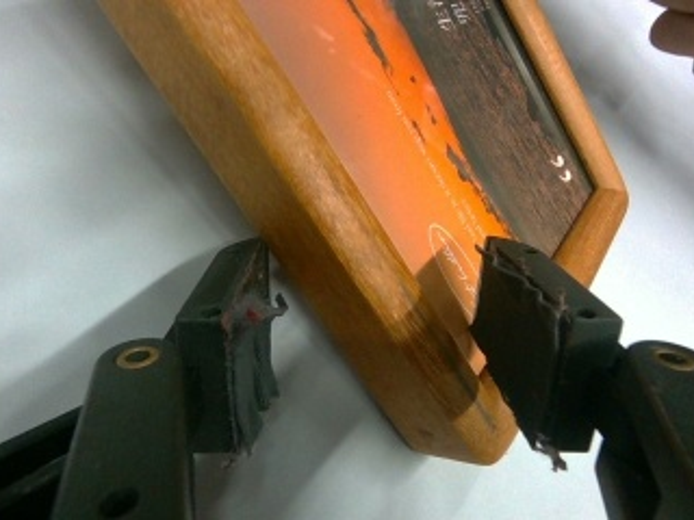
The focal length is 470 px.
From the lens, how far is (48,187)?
101 millimetres

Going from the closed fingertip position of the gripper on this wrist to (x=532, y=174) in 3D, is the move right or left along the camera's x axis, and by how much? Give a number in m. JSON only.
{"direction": "right", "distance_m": 0.059}

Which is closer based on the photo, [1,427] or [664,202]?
[1,427]

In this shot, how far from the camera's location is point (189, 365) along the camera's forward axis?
0.068 m

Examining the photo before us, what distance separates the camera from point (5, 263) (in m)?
0.091

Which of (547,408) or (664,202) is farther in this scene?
(664,202)

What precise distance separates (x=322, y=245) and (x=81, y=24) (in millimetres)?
95

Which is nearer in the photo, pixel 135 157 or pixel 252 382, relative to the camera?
pixel 252 382

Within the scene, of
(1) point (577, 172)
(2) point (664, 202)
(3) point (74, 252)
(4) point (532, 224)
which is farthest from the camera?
(2) point (664, 202)

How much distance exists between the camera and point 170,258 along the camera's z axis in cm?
10.7

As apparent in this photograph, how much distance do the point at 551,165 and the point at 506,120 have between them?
0.025 metres

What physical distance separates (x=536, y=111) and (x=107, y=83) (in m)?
0.145

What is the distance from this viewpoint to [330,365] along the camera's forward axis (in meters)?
0.115

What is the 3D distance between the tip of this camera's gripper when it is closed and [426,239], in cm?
2.1

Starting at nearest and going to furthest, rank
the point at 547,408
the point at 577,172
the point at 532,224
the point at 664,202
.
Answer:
the point at 547,408 < the point at 532,224 < the point at 577,172 < the point at 664,202

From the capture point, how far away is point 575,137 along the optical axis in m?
0.184

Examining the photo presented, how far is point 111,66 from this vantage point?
0.119m

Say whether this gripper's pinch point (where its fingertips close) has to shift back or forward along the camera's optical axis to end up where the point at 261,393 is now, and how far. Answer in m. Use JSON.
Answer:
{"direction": "back", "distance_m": 0.032}

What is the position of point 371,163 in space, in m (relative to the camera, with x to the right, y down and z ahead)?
(0.007, -0.026, 0.127)

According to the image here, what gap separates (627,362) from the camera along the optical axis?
0.066m

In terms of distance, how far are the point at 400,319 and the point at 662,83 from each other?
0.910ft

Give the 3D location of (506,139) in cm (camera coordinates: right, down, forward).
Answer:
(5.4, -4.1, 16.3)

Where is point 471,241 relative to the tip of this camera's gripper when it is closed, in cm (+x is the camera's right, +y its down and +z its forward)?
(3.0, -1.3, 2.5)

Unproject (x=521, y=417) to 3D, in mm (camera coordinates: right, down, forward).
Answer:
(30, 27, 81)

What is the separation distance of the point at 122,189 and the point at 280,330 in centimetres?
5.0

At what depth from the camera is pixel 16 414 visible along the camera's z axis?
0.272ft

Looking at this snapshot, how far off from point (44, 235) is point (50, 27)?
0.190ft
